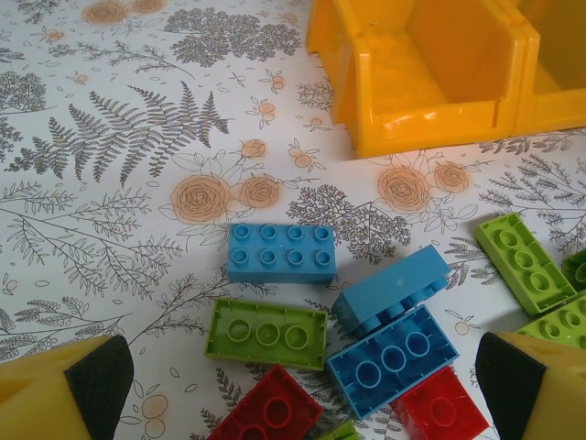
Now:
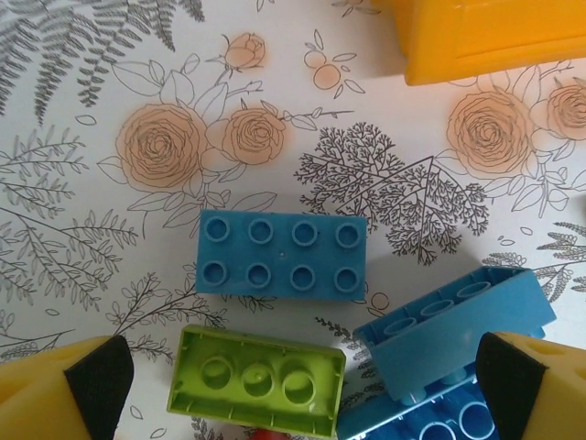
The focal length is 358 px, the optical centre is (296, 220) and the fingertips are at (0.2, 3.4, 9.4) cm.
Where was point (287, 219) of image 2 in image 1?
[284, 227]
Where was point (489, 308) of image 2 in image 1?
[411, 265]
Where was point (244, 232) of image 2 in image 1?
[258, 233]
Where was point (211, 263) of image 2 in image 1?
[238, 250]
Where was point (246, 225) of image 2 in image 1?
[260, 229]
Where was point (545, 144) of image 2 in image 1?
[437, 194]
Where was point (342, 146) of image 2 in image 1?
[315, 197]
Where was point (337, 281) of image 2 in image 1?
[317, 259]
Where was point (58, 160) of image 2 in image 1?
[131, 207]
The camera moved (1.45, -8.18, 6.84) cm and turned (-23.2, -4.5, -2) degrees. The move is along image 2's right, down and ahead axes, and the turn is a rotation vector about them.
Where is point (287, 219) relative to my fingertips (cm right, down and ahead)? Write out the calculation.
Same point in image 1: (284, 227)
Lens distortion: small
With the camera's turn undone = (284, 227) rotated by (23.2, 4.5, 2) degrees = (315, 75)
Parallax in y = 75 - 219 = -144 px
Pixels from centre = 75 - 220 = -145 px
Depth = (focal length × move down - pixels from centre × move ahead) / parallax = (358 × (-8.18) - (-145) × 6.84) / (-144) = (-2928.44 - (-991.8)) / (-144) = -1936.64 / (-144) = 13.4 cm
Right of the camera = (x - centre x) × depth / focal length = (287 - 296) × 13.4 / 358 = -0.3 cm
Down from the camera = (y - centre y) × depth / focal length = (219 - 220) × 13.4 / 358 = 0.0 cm
From the fingertips = (right, down, depth) - fingertips = (-0.3, 0.0, 13.4) - (0.2, 3.4, 9.4) = (-0.5, -3.4, 4.0) cm
Would the fingertips close on that exact spot? no
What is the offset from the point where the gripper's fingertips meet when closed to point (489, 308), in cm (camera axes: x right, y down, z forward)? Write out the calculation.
Same point in image 1: (411, 265)
Lens distortion: small
With the camera's turn undone = (411, 265) rotated by (23.2, 4.5, 2) degrees = (448, 121)
Parallax in y = 121 - 308 = -187 px
Pixels from centre = 121 - 220 = -99 px
Depth = (focal length × move down - pixels from centre × move ahead) / parallax = (358 × (-8.18) - (-99) × 6.84) / (-187) = (-2928.44 - (-677.16)) / (-187) = -2251.28 / (-187) = 12.0 cm
Right of the camera = (x - centre x) × depth / focal length = (489 - 296) × 12.0 / 358 = 6.5 cm
Down from the camera = (y - centre y) × depth / focal length = (308 - 220) × 12.0 / 358 = 2.9 cm
From the fingertips = (right, down, depth) - fingertips = (6.5, 2.9, 12.0) - (0.2, 3.4, 9.4) = (6.3, -0.5, 2.6) cm
Would the fingertips close on that exact spot? no
